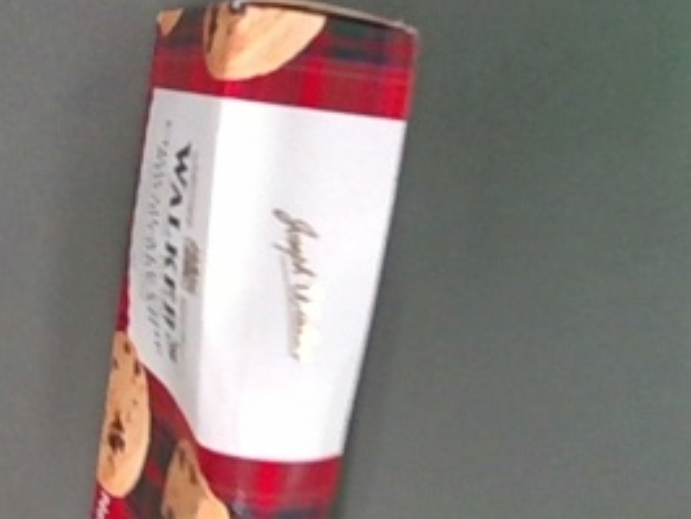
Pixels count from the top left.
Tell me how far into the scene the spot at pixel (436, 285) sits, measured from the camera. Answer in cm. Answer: ~31.5 centimeters
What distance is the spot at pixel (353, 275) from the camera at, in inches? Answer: ~8.3 inches
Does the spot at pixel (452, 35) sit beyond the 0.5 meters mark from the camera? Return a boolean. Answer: false
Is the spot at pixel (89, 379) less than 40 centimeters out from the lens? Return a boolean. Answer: true
